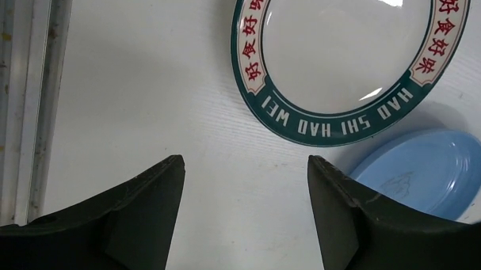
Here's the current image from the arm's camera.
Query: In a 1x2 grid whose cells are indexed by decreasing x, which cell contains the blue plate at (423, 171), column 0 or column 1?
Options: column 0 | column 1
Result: column 0
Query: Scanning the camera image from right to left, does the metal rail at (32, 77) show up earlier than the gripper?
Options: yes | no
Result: no
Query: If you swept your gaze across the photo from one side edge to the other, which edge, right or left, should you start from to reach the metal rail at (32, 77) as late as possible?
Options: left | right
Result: right
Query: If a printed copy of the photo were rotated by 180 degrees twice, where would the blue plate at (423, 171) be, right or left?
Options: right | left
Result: right
